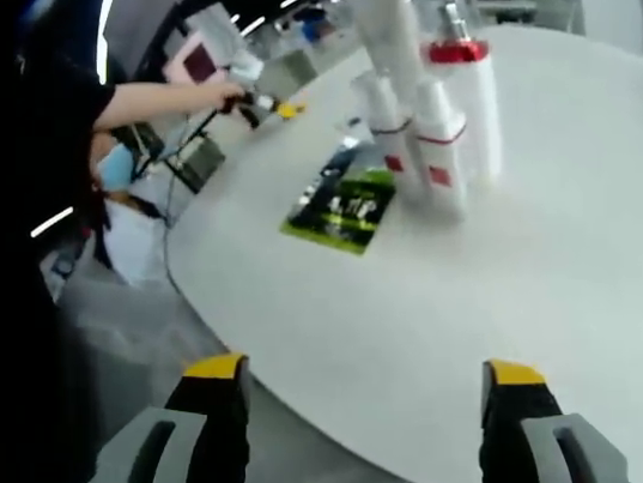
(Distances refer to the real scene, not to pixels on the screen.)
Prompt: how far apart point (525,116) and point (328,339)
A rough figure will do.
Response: 33cm

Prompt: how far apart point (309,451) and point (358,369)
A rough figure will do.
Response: 9cm

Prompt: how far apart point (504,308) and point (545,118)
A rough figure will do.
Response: 25cm

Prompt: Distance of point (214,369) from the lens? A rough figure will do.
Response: 9cm

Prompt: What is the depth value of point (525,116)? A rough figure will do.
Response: 21cm

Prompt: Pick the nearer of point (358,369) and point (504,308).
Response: point (504,308)

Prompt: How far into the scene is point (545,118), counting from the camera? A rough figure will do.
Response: 19cm

